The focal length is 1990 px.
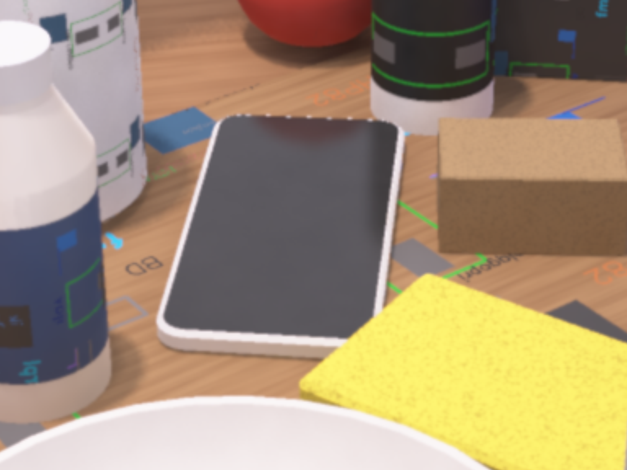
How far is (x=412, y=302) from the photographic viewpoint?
24.08 inches

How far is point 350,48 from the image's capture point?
85.1 centimetres

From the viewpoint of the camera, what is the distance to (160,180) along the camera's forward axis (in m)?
0.755

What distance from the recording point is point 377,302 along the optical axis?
67.0 cm

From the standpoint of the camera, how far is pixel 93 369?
24.85 inches

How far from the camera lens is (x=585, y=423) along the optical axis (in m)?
0.560

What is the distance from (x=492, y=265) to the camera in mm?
704

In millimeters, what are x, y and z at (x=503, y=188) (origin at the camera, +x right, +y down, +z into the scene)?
(66, -16, 695)

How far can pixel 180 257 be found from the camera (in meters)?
0.694

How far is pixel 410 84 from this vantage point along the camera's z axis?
2.537ft
